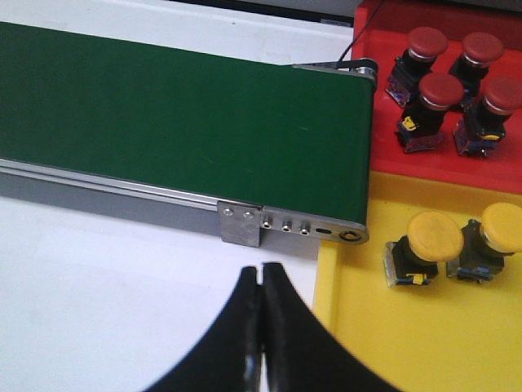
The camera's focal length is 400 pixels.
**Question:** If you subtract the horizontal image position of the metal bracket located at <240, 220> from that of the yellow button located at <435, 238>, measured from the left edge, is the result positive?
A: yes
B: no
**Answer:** A

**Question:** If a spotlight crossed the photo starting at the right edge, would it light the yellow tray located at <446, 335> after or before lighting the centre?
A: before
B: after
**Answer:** A

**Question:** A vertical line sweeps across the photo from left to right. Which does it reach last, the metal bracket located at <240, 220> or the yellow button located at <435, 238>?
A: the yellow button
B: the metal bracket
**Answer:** A

